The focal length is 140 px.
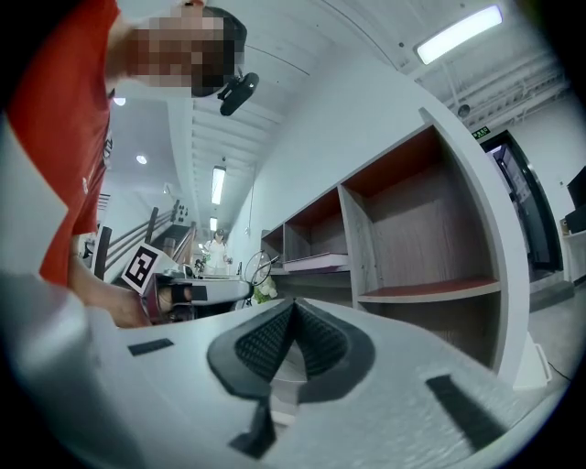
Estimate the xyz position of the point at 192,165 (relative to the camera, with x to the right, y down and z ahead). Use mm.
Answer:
(-1854, -1225, 2049)

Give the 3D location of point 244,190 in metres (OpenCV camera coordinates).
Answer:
(-1.016, -0.872, 2.693)

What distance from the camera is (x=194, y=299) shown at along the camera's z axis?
0.453 feet

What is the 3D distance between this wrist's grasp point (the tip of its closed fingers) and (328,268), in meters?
0.24

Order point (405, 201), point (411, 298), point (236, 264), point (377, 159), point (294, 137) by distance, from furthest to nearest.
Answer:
point (236, 264) → point (294, 137) → point (405, 201) → point (377, 159) → point (411, 298)

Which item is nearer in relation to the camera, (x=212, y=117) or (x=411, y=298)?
(x=411, y=298)

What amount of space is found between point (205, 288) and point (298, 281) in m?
0.56

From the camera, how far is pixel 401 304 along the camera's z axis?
265 millimetres

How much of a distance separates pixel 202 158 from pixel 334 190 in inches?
103.57

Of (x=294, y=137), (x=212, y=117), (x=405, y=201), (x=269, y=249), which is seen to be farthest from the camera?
(x=212, y=117)

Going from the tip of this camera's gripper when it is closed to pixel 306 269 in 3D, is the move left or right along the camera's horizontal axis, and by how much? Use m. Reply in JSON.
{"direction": "right", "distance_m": 0.041}

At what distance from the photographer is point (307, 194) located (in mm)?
737

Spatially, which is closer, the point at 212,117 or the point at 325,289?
the point at 325,289

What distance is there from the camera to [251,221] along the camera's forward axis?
179.4 cm

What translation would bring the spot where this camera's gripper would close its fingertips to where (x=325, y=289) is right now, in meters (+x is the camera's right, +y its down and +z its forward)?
(0.128, 0.171, 0.401)

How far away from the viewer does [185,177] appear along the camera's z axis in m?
2.12

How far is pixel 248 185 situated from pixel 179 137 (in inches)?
54.26

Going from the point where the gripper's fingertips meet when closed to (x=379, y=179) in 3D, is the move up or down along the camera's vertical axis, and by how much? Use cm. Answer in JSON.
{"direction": "up", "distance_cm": 18.9}

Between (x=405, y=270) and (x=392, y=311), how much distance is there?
10.9 cm

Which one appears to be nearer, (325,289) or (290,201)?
(325,289)

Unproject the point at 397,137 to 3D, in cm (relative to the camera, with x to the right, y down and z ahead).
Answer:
(31.9, -29.1, 31.7)

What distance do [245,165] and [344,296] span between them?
2.56 metres

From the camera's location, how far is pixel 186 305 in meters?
0.14

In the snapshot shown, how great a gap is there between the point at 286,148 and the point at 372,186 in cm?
104.0

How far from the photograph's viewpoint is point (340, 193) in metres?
0.34

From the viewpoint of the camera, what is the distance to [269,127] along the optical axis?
1.63 meters

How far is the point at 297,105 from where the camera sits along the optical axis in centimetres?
108.3
